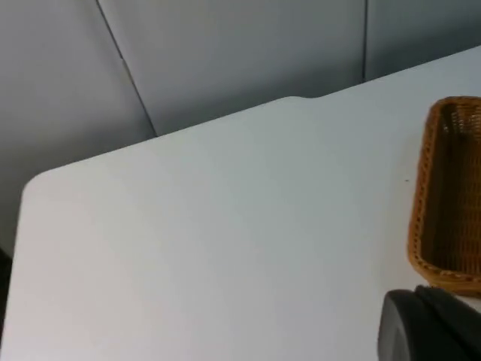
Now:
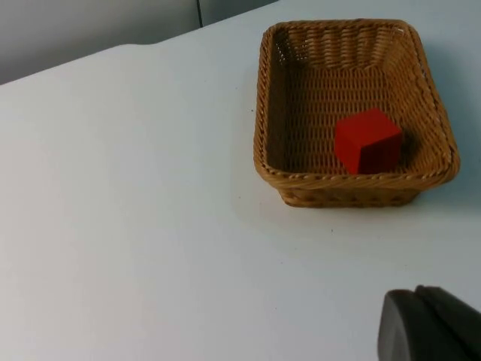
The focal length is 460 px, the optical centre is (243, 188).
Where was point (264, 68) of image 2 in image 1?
[427, 148]
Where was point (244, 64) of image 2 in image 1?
[404, 127]
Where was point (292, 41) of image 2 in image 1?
[459, 115]
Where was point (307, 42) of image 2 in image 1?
[473, 117]
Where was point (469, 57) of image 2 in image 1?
out of view
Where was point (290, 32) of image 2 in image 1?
[458, 107]
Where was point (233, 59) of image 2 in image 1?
[393, 121]
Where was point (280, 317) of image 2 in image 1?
out of view
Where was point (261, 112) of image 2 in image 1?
[419, 198]
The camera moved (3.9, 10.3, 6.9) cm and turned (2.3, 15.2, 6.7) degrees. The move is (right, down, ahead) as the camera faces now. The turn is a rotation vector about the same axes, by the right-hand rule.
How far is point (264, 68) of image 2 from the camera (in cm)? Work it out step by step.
Same point in image 1: (427, 148)
Lens distortion: small
Without the rotation = (427, 148) rotated by (-2.3, -15.2, -6.7) degrees = (292, 156)
Parallax in y = 156 - 68 = 88 px
Pixels from centre = 156 - 188 = -32 px
Depth = (focal length · move down - pixels from centre · move ahead) / parallax = (460 · 10.3 - (-32) · 6.9) / 88 = (4738 - (-220.8)) / 88 = 4958.8 / 88 = 56.4 cm
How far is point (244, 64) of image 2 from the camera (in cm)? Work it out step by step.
Same point in image 1: (404, 127)
Lens distortion: small
Without the rotation = (404, 127) rotated by (-2.3, -15.2, -6.7) degrees = (269, 138)
Parallax in y = 138 - 64 = 74 px
Pixels from centre = 138 - 188 = -50 px
Depth = (focal length · move down - pixels from centre · move ahead) / parallax = (460 · 10.3 - (-50) · 6.9) / 74 = (4738 - (-345)) / 74 = 5083 / 74 = 68.7 cm
